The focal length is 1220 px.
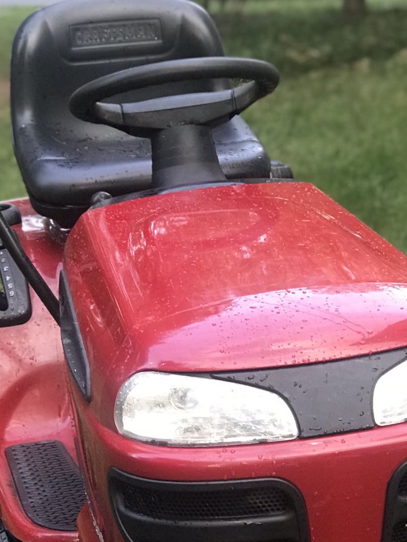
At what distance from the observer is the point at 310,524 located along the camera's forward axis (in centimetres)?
167

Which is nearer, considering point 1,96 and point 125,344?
point 125,344

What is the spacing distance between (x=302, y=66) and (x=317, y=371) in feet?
24.5

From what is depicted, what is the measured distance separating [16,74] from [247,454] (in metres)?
1.64

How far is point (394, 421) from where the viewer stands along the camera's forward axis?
1.70 meters

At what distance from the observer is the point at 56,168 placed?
271 cm

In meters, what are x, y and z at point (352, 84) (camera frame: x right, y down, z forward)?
(0.97, -1.21, 8.08)

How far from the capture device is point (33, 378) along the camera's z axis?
249 cm

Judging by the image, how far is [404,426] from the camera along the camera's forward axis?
5.58 ft

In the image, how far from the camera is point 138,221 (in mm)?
2127

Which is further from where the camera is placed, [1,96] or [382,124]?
[1,96]

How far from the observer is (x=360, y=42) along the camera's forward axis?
9.76 m

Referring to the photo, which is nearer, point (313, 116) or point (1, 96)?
point (313, 116)

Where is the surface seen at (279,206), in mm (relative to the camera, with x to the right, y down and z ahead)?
(134, -114, 2179)

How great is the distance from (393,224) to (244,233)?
320 centimetres

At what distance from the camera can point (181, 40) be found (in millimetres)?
3112

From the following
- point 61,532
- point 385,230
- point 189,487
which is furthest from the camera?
point 385,230

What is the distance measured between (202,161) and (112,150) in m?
0.66

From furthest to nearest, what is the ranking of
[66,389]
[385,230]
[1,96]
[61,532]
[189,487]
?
[1,96] → [385,230] → [66,389] → [61,532] → [189,487]

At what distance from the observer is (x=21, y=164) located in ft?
9.32

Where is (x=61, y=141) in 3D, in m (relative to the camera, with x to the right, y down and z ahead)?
(-0.34, -0.31, 2.99)

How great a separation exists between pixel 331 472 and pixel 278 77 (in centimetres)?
103

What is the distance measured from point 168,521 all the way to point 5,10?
13449 mm
